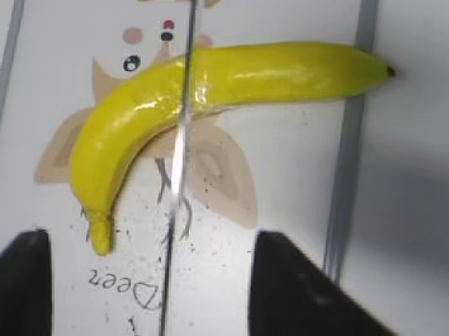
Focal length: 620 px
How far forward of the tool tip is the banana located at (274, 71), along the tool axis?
20.6 cm.
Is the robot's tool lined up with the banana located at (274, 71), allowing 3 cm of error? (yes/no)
No.
